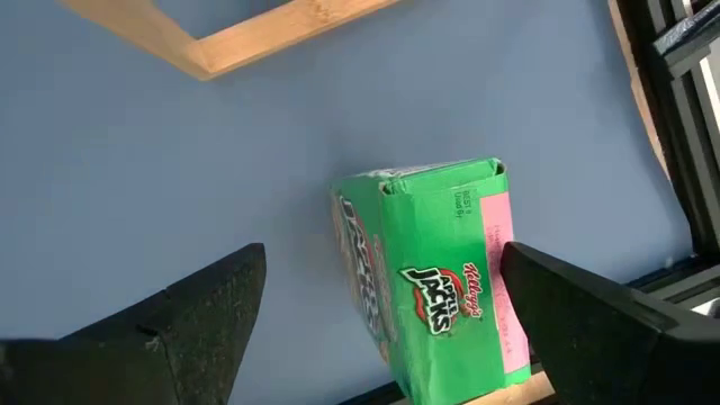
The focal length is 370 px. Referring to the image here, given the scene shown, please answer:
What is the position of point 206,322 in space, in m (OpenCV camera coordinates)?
(-0.030, 0.024, 0.071)

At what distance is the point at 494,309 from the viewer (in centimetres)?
11.0

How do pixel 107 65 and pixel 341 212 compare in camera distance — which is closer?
pixel 341 212

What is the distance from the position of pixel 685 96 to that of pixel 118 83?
13.56 inches

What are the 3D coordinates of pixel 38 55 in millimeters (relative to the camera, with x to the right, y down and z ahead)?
(-191, -87, 217)

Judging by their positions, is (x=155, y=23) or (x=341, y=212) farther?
(x=341, y=212)

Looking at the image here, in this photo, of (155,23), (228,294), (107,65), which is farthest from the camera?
(107,65)

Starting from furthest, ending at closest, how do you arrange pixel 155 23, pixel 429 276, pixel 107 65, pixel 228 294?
pixel 107 65 → pixel 155 23 → pixel 429 276 → pixel 228 294

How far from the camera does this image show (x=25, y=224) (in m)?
0.229

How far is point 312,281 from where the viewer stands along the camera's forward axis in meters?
0.243

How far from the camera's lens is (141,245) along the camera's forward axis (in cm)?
23.5

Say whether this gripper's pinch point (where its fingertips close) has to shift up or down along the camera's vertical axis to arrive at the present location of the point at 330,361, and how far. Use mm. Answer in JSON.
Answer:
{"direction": "down", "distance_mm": 91}

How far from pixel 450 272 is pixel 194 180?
0.603 ft

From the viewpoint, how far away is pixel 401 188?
10.3cm

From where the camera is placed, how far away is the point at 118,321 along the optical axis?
0.063 metres

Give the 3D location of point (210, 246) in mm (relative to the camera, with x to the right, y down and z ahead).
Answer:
(-95, 29, 237)

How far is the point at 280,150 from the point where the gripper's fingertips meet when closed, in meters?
0.145

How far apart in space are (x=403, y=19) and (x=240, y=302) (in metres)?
0.204

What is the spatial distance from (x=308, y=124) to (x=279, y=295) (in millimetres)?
114

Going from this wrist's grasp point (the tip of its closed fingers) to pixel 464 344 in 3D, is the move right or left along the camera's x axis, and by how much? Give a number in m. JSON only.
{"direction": "right", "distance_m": 0.021}

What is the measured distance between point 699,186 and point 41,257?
42.1 cm

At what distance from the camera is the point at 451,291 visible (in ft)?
0.352

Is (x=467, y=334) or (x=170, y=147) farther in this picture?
(x=170, y=147)

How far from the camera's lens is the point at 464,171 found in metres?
0.105

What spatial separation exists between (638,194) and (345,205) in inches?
8.34

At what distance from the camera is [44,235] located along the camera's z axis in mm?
231

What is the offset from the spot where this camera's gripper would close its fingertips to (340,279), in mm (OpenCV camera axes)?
(-22, 33, 135)
